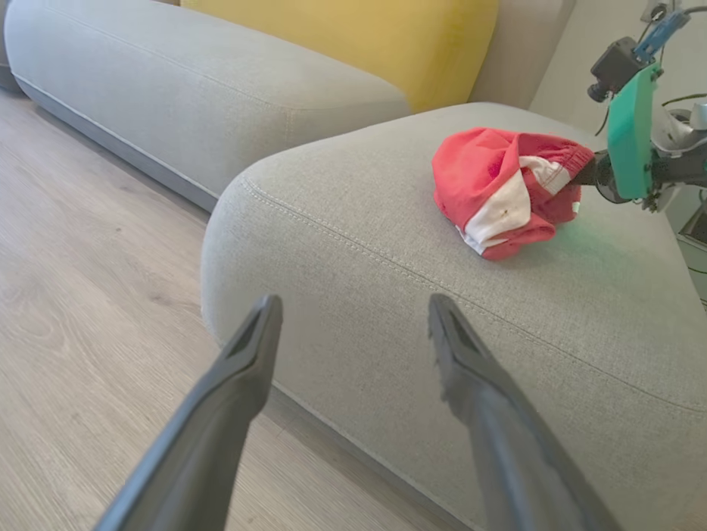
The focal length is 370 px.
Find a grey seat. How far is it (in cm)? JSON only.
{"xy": [602, 318], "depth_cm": 29.7}
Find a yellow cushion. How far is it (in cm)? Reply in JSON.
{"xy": [367, 38], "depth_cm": 102.7}
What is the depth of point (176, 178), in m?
0.828
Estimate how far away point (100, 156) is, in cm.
98.4
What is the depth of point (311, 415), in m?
0.438
